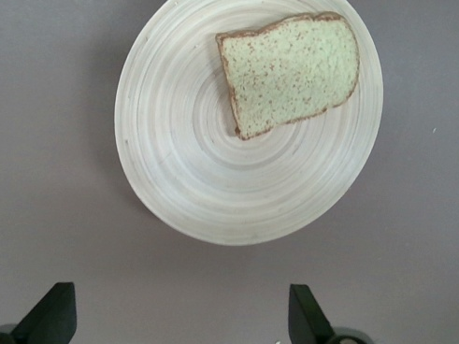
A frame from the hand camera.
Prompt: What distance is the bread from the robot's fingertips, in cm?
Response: 29.5

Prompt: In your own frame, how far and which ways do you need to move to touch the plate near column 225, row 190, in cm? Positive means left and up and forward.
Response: [-3.5, 1.2, 27.6]

